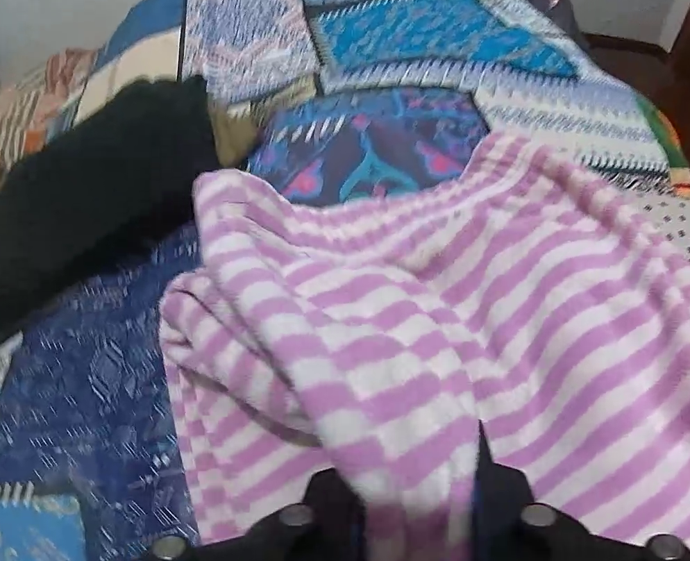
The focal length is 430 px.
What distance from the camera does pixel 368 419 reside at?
0.10 metres

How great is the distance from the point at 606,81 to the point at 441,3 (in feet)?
0.77

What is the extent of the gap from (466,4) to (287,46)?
0.766ft

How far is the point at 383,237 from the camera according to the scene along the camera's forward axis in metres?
0.17

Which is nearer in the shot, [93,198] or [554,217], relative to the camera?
[554,217]

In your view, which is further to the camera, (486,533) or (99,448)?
(99,448)

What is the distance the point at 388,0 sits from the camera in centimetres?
49.5

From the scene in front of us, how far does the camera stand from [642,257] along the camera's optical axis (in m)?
0.13

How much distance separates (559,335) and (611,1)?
2136 mm

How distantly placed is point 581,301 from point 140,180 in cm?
28.5

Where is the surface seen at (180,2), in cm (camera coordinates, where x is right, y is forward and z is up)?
(-27.1, 51.8, 42.7)

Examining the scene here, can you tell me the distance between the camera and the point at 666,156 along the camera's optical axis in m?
0.35

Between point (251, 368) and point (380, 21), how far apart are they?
0.49 meters

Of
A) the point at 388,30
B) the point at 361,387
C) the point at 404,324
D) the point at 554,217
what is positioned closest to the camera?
the point at 361,387

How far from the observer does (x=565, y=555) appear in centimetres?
5.5

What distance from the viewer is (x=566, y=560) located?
5.4cm

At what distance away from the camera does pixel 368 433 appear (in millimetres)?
97

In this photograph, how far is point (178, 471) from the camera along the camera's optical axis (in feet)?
0.52

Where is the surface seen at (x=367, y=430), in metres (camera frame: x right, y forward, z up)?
(0.005, 0.097, -0.035)

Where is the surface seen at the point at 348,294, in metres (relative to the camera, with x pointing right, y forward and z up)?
(0.001, 0.143, -0.005)

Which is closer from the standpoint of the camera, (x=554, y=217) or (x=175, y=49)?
(x=554, y=217)

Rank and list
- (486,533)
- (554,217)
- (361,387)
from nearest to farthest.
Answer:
(486,533), (361,387), (554,217)

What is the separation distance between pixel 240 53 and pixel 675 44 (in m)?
2.22
